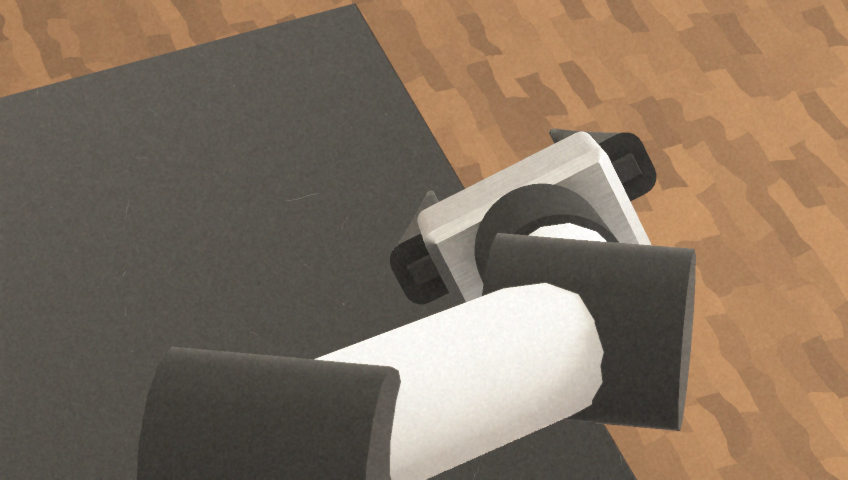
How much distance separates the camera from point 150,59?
5.672 ft

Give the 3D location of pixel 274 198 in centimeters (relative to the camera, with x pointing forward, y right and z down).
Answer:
(161.2, -10.0, -2.8)

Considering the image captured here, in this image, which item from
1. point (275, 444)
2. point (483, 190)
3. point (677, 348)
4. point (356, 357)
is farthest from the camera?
point (483, 190)

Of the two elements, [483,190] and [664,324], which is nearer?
[664,324]

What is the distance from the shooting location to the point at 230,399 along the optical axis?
660 mm

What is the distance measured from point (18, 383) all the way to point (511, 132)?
121.7 centimetres

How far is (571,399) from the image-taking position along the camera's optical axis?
743 millimetres

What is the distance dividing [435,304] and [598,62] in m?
1.236

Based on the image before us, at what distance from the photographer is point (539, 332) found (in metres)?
0.732

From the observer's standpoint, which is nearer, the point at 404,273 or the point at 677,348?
the point at 677,348

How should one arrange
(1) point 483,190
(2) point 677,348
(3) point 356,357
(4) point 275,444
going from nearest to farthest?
(4) point 275,444 < (3) point 356,357 < (2) point 677,348 < (1) point 483,190

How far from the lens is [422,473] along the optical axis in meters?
0.701

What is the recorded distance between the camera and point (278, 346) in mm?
1509

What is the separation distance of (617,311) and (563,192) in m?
0.151

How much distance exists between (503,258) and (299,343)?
0.758 m

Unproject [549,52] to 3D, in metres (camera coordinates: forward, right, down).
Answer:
(2.745, 0.143, -0.214)

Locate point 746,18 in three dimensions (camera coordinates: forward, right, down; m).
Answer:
(2.772, 0.371, -0.255)

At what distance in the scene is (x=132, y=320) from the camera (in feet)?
5.029

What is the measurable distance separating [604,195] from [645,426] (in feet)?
0.535

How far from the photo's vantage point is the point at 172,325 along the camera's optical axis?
5.012 ft

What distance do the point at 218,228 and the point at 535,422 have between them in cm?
87.7

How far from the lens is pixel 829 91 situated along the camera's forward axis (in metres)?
2.668
